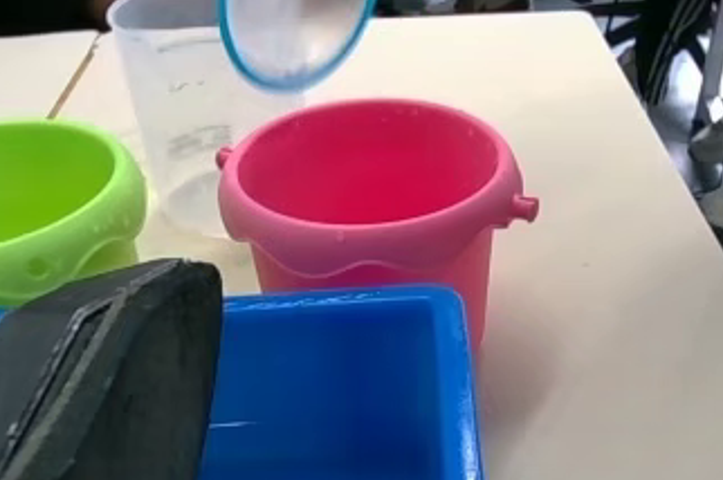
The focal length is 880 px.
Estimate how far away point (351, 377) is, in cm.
29.1
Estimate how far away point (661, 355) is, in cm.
37.2
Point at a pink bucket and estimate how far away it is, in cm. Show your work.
Position in the image: (346, 194)
Edges: (221, 164), (491, 233)
Size in the image = sqrt((491 - 221)**2 + (233 - 164)**2) = 279 px
Actual size ~ 10.7 cm
Distance = focal length * actual size / size in the image = 880 * 10.7 / 279 = 33.7 cm
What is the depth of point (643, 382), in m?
0.359
